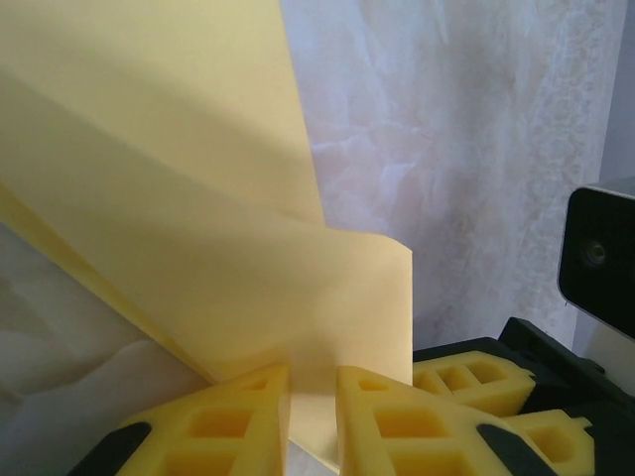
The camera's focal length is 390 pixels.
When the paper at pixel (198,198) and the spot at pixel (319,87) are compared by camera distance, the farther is the spot at pixel (319,87).
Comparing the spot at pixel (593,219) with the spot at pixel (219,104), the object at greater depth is the spot at pixel (593,219).
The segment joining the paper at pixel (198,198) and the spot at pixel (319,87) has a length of 5 centimetres.
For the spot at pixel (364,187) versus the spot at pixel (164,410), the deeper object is the spot at pixel (364,187).
